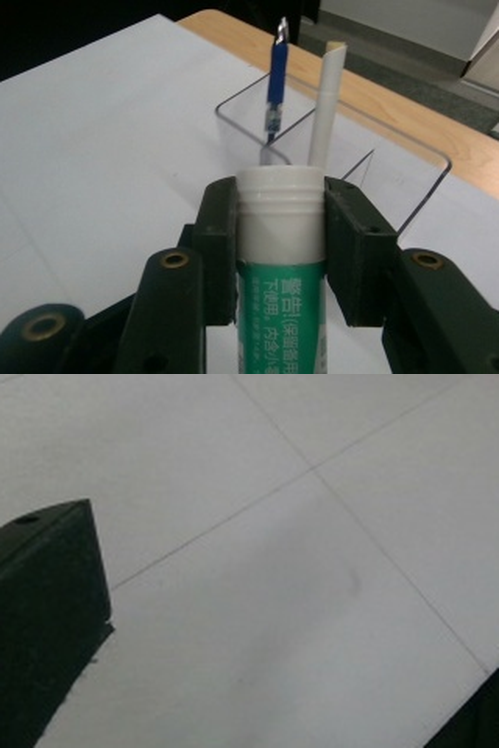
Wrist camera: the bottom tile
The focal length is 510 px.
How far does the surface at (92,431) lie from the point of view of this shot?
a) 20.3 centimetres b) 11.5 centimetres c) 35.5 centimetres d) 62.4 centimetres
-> a
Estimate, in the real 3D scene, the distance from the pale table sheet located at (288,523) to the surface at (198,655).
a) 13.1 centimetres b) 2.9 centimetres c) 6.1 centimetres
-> c
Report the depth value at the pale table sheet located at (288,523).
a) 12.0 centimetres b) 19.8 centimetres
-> b
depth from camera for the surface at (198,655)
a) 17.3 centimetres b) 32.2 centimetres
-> a
